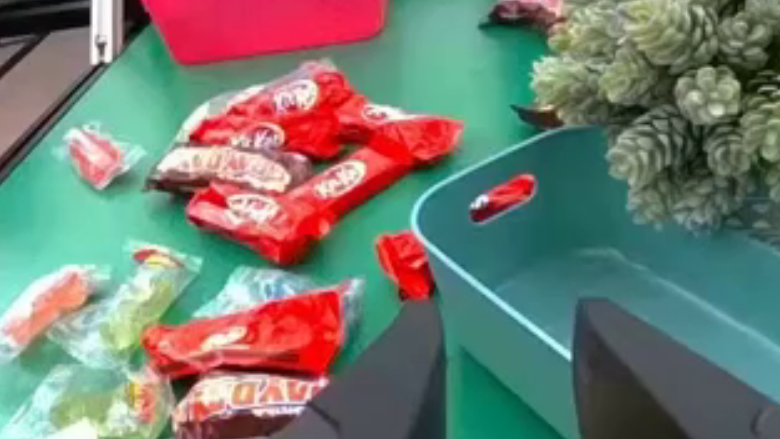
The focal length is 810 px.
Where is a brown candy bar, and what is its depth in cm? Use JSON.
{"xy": [193, 165], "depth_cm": 44.7}
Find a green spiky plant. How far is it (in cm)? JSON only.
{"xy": [758, 61], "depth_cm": 26.3}
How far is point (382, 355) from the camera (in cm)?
8.5
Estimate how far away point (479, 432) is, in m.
0.285
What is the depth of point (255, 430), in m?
0.281
